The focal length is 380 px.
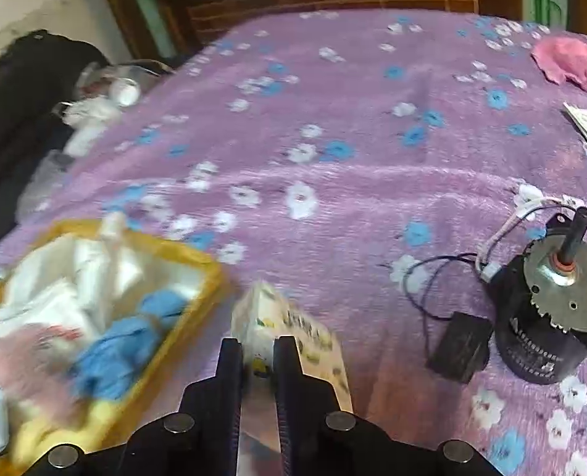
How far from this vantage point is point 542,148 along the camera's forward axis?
0.887ft

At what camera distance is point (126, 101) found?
37.17 inches

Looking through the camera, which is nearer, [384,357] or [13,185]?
[384,357]

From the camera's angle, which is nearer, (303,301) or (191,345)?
(191,345)

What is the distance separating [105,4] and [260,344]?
6.256ft

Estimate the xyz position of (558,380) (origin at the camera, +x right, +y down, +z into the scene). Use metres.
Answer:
(0.137, 0.070, 0.150)

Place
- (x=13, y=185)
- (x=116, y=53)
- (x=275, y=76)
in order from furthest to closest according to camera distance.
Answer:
(x=116, y=53), (x=13, y=185), (x=275, y=76)

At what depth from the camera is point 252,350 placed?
0.395ft

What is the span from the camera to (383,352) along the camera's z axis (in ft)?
0.625

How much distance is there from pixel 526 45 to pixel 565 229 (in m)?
0.422

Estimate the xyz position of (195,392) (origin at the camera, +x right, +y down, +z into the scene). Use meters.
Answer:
(-0.024, 0.038, 0.087)

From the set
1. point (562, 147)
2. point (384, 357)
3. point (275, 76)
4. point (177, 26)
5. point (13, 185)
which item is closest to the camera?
point (384, 357)

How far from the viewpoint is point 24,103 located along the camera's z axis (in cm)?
95.9

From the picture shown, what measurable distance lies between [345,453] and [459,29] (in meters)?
0.569

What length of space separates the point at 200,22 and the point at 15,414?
1382mm

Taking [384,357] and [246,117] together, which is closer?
[384,357]

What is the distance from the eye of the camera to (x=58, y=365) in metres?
0.150

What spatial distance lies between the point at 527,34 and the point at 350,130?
0.385 meters

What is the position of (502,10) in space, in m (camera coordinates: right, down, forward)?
(0.628, -0.665, 0.851)

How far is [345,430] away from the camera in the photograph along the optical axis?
0.073 m

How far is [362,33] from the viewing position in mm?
491

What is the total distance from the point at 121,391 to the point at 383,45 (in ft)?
1.595

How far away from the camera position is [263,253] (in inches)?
9.97
